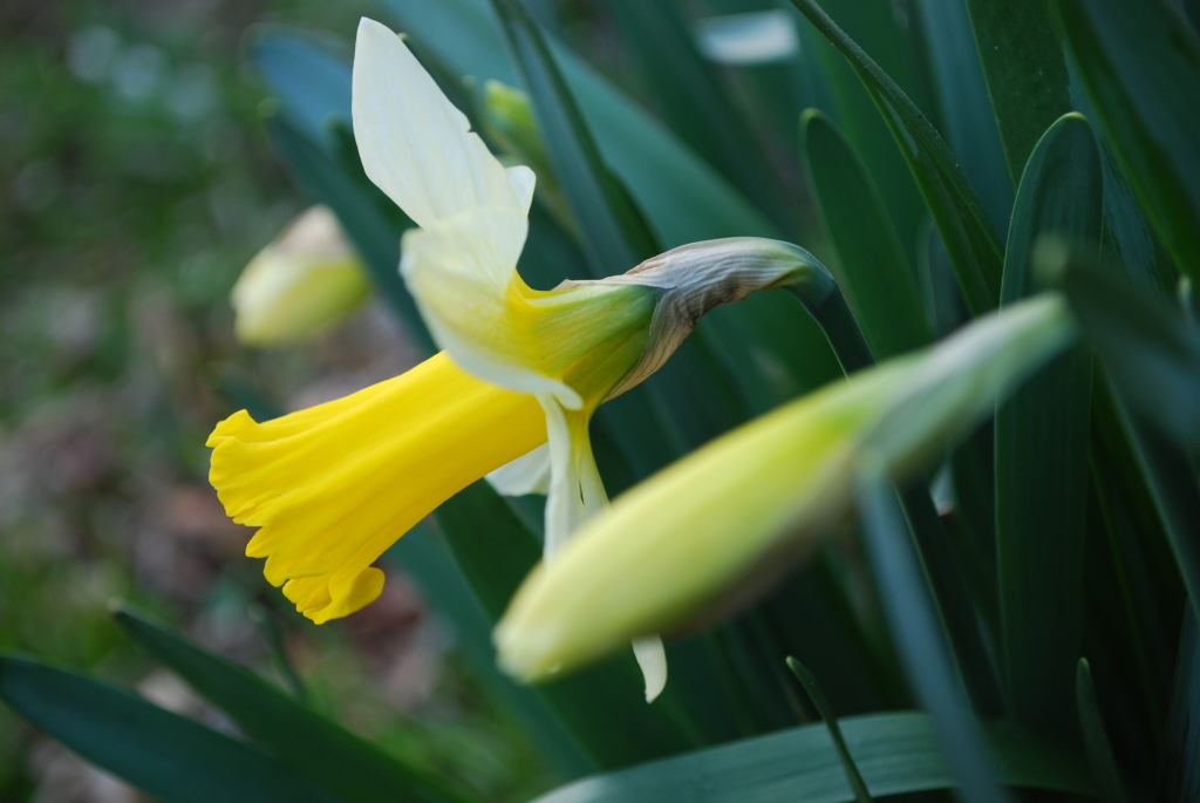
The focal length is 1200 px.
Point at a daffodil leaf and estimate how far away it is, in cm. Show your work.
Location: (1048, 450)
Endpoints: (1038, 729), (1062, 118)
Span in the image = sqrt((1062 - 1038)**2 + (729 - 118)**2) = 611 px
True span ~ 7.9 cm
Distance = focal length * true span / span in the image = 1200 * 7.9 / 611 = 15.5 cm
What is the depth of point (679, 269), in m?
0.148
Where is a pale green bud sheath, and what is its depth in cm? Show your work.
Location: (764, 491)
Endpoints: (500, 654), (1066, 313)
Span in the image = sqrt((1066 - 500)**2 + (654 - 313)**2) = 661 px
True span ~ 5.8 cm
Distance = focal length * true span / span in the image = 1200 * 5.8 / 661 = 10.5 cm
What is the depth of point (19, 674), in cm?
18.6
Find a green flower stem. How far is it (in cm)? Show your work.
Location: (911, 497)
Endpoints: (810, 256), (997, 713)
Span in the image = sqrt((997 - 810)**2 + (713 - 256)**2) = 494 px
True span ~ 6.8 cm
Distance = focal length * true span / span in the image = 1200 * 6.8 / 494 = 16.5 cm
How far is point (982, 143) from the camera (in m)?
0.205
